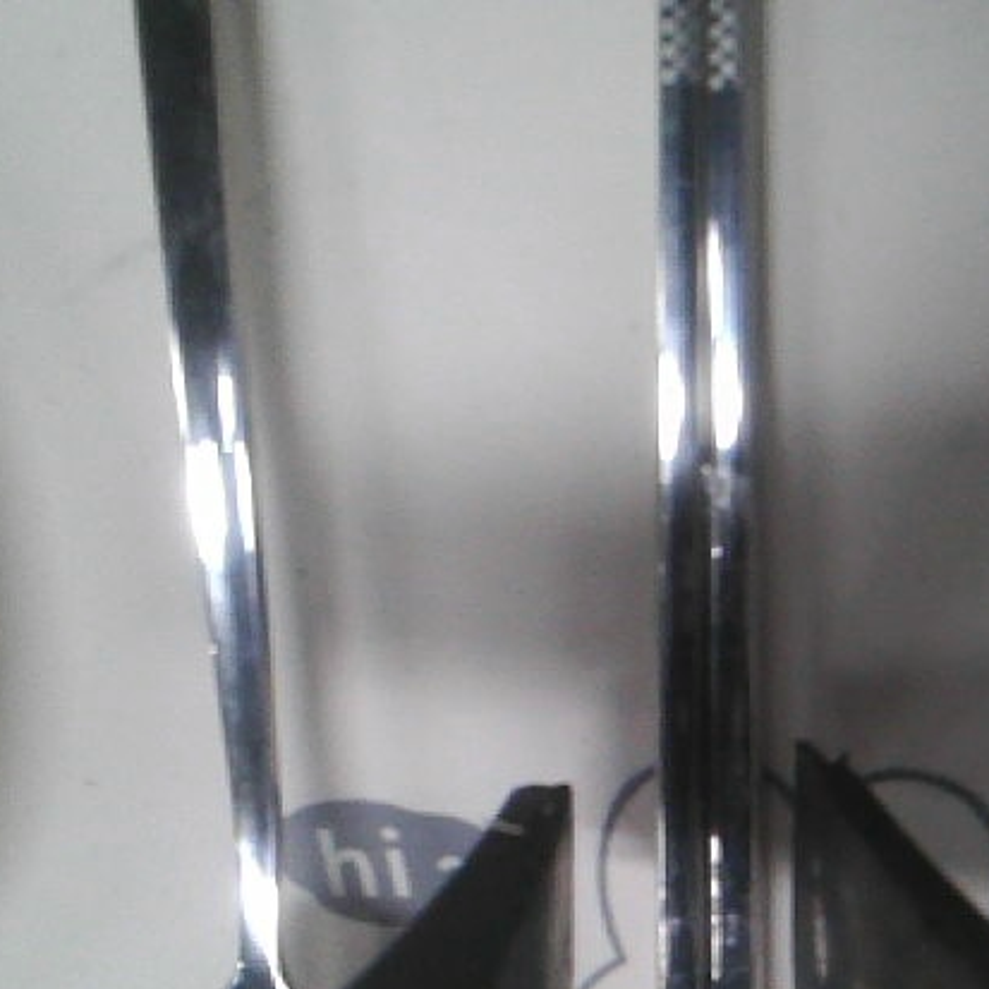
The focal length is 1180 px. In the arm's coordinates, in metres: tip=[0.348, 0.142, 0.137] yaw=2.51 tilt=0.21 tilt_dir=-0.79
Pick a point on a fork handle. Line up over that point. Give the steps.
Fork handle: pixel (207, 480)
Where the gripper would land: (723, 790)
Error right in the image: about -0.056 m
Error up in the image: about 0.034 m
Image right, in the arm's axes = (cos(yaw), sin(yaw)) = (cos(2.51), sin(2.51)) = (-0.807, 0.590)
Image up, in the arm's axes = (-sin(yaw), cos(yaw)) = (-0.590, -0.807)
Move = error right * image right + error up * image up = -0.056 * (-0.807, 0.590) + 0.034 * (-0.590, -0.807) = (0.025, -0.060) m
New position = tip + move = (0.348, 0.142) + (0.025, -0.060) = (0.373, 0.082) m
Length of the move = sqrt(0.025^2 + (-0.060)^2) = 0.065 m
Lined up before the move (within 0.02 m)? 0.065 >= 0.02, so no
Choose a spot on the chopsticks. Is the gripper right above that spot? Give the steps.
Chopsticks: pixel (710, 480)
Where the gripper would land: (723, 790)
Error right in the image: about -0.001 m
Error up in the image: about 0.035 m
Image right, in the arm's axes = (cos(yaw), sin(yaw)) = (cos(2.51), sin(2.51)) = (-0.807, 0.590)
Image up, in the arm's axes = (-sin(yaw), cos(yaw)) = (-0.590, -0.807)
Move = error right * image right + error up * image up = -0.001 * (-0.807, 0.590) + 0.035 * (-0.590, -0.807) = (-0.020, -0.029) m
New position = tip + move = (0.348, 0.142) + (-0.020, -0.029) = (0.328, 0.113) m
Length of the move = sqrt((-0.020)^2 + (-0.029)^2) = 0.035 m
Lined up (within 0.02 m)? 0.035 >= 0.02, so no
